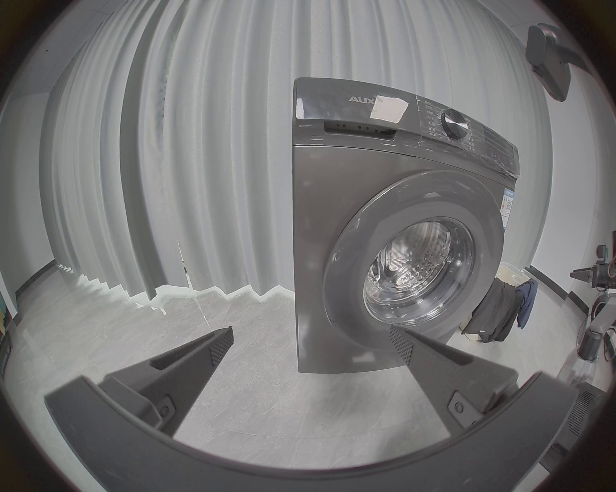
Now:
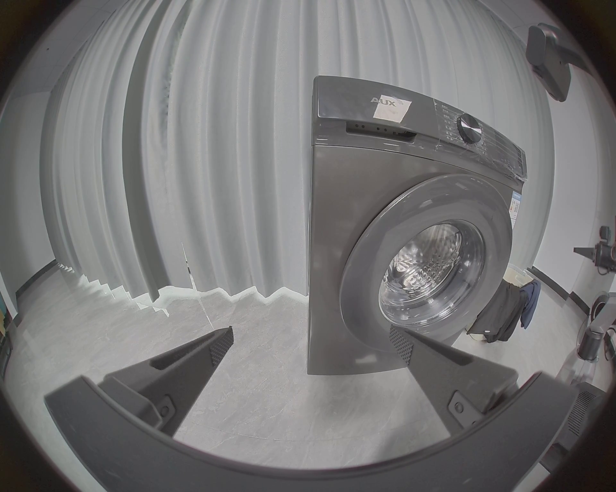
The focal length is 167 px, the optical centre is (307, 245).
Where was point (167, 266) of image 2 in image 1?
[164, 265]
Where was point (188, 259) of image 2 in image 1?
[184, 259]
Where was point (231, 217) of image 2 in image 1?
[225, 217]
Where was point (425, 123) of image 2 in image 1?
[406, 120]
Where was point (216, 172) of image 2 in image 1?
[211, 173]
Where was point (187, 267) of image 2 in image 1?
[183, 266]
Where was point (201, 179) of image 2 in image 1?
[196, 179]
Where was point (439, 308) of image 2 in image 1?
[428, 308]
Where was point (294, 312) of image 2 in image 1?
[288, 310]
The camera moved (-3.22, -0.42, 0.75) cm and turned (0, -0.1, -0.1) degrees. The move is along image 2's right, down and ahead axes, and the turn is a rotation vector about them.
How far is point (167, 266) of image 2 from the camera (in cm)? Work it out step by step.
Match in image 1: (164, 265)
Lens distortion: too large to triangulate
Depth ≈ 83.4 cm
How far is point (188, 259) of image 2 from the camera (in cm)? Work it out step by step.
Match in image 1: (184, 259)
Lens distortion: too large to triangulate
Depth ≈ 82.5 cm
